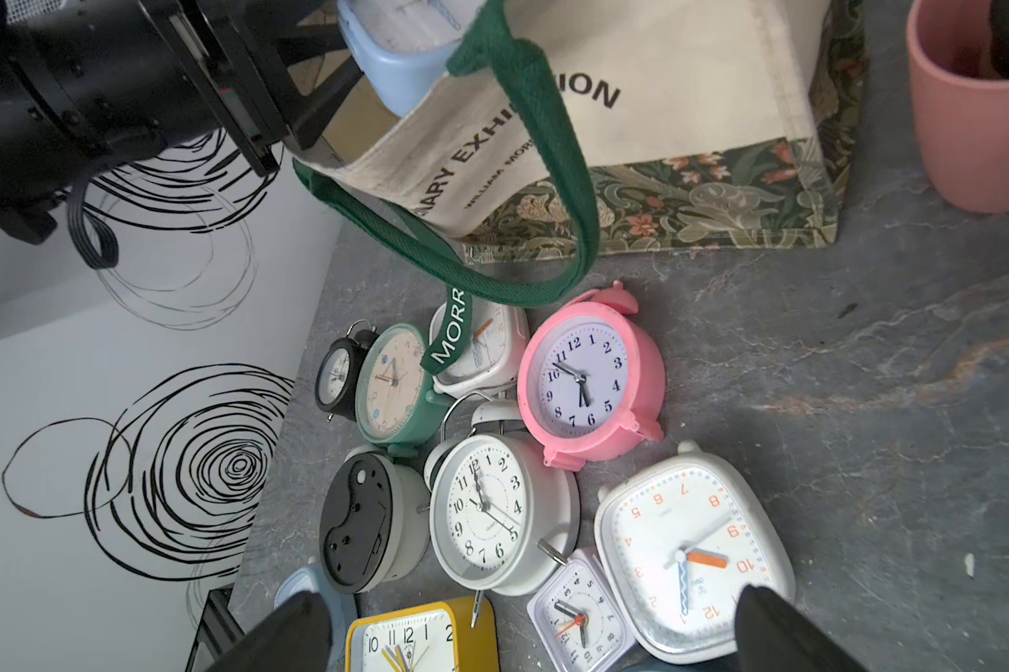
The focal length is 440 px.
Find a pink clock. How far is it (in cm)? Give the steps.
Position in the image: (590, 370)
Edge pixels: (520, 406), (659, 351)
Apparent span = sqrt((659 - 520)**2 + (406 - 351)**2) = 149 px
Physical span ~ 10.9 cm
Distance = focal length * physical span / apparent span = 440 * 10.9 / 149 = 32.2 cm
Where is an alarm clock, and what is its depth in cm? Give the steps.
Position in the image: (689, 540)
Edge pixels: (615, 597), (765, 515)
Apparent span = sqrt((765 - 615)**2 + (597 - 515)**2) = 171 px
Physical span ~ 9.3 cm
Distance = focal length * physical span / apparent span = 440 * 9.3 / 171 = 23.9 cm
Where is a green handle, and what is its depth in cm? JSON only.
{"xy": [503, 53], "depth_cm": 15.6}
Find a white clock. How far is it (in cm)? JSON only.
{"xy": [503, 500], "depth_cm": 32.0}
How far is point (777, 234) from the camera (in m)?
0.270
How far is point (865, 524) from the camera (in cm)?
22.3
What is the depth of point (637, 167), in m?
0.244
